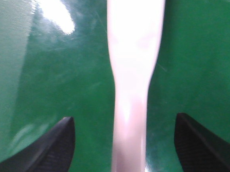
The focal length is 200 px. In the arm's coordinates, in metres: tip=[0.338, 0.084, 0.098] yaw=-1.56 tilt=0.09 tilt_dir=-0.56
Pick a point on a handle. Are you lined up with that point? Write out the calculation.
Handle: pixel (133, 50)
Going straight down, the gripper lands at: (122, 111)
Error right in the image ≈ 0.008 m
Error up in the image ≈ 0.043 m
Image right, in the arm's axes = (cos(yaw), sin(yaw)) = (cos(-1.56), sin(-1.56)) = (0.011, -1.000)
Image up, in the arm's axes = (-sin(yaw), cos(yaw)) = (1.000, 0.011)
Move = error right × image right + error up × image up = 0.008 × (0.011, -1.000) + 0.043 × (1.000, 0.011) = (0.043, -0.008) m
New position = tip + move = (0.338, 0.084) + (0.043, -0.008) = (0.381, 0.076) m
Length of the move = √(0.043² + (-0.008)²) = 0.044 m
Lined up (within 0.02 m)? 0.044 ≥ 0.02, so no
